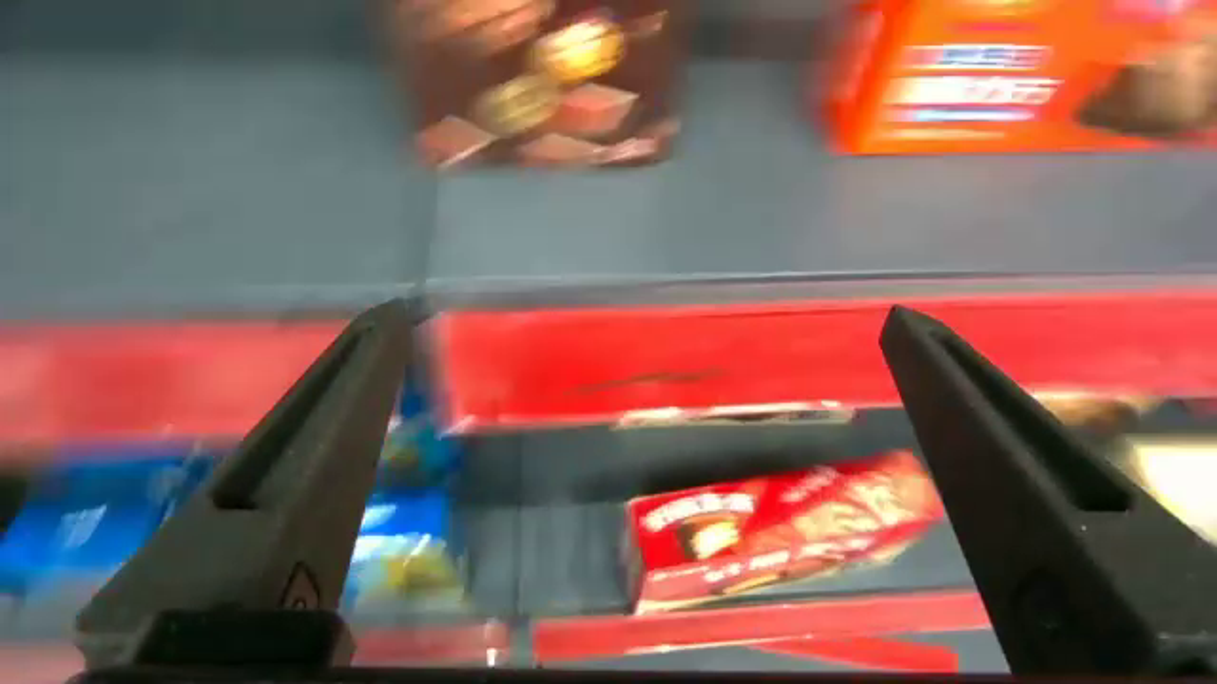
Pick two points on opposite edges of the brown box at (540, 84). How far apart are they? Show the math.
Physical span ≈ 8.8 cm
Opposite edges: (407, 84), (674, 84)
Span in pixels = 674 - 407 = 267 px
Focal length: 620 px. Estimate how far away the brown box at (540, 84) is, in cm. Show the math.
Distance = focal length × physical span / span in pixels = 620 × 8.8 / 267 = 20.4 cm
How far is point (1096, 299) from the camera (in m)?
0.203
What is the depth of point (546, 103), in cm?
20.8
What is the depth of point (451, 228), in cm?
21.0
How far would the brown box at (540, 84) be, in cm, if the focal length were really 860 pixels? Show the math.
Distance = focal length × physical span / span in pixels = 860 × 8.8 / 267 = 28.3 cm
